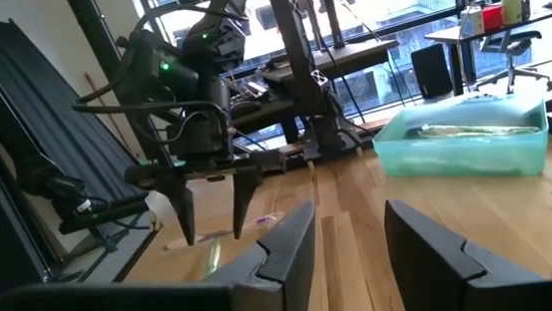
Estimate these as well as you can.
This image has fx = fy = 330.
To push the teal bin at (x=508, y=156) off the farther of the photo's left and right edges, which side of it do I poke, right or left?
right

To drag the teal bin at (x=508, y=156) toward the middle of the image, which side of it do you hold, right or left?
left

